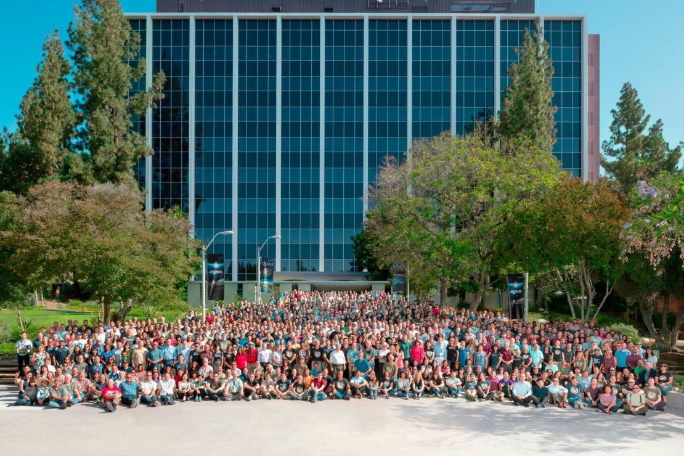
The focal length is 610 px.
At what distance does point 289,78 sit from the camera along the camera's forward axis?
217 ft

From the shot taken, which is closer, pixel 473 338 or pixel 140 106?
pixel 473 338

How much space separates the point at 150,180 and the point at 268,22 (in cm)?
2135

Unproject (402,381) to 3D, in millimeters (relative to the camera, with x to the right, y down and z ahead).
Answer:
(1738, 4402, 17516)

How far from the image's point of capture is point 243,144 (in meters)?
65.4

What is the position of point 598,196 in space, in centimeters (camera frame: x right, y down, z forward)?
(1108, -135, 2647)

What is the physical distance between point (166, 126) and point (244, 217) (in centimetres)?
1284

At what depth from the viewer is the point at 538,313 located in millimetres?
48438

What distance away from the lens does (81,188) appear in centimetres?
2948

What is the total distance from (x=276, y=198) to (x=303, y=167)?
4406 mm

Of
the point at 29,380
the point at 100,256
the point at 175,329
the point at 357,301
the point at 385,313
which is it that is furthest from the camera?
the point at 357,301

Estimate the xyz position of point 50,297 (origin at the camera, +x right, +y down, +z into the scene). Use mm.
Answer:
(-30641, 7295, 64375)

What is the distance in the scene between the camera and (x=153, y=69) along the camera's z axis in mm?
65062

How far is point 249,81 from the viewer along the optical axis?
6581cm

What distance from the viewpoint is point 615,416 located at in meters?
15.3

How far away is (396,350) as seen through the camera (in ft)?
60.3

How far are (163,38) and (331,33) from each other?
1803 centimetres

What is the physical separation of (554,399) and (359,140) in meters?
51.3

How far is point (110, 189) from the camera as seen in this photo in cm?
3044

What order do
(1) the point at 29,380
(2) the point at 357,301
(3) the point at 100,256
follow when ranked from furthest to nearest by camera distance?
(2) the point at 357,301
(3) the point at 100,256
(1) the point at 29,380

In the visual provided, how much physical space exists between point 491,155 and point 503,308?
21527mm

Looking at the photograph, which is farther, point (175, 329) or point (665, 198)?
point (175, 329)

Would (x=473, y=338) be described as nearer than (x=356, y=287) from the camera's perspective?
Yes
